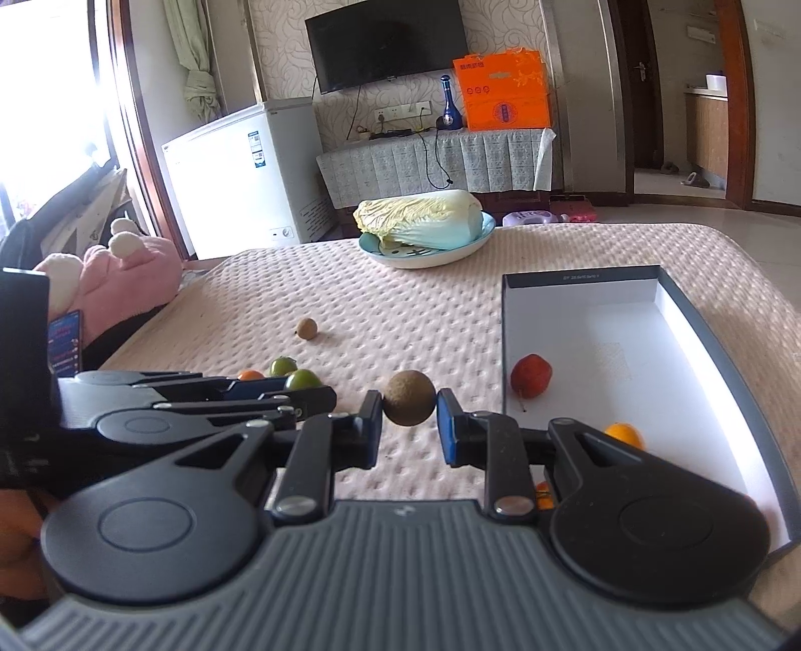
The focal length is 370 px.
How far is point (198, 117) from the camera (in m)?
2.06
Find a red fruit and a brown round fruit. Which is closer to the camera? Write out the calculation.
Red fruit: at (529, 378), depth ≈ 25.4 cm
Brown round fruit: at (410, 394), depth ≈ 13.7 cm
Compare the depths: 13.7 < 25.4
Closer: brown round fruit
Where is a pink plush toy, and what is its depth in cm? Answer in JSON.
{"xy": [120, 281], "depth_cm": 46.4}
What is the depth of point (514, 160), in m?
1.61
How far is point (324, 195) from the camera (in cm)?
211.4
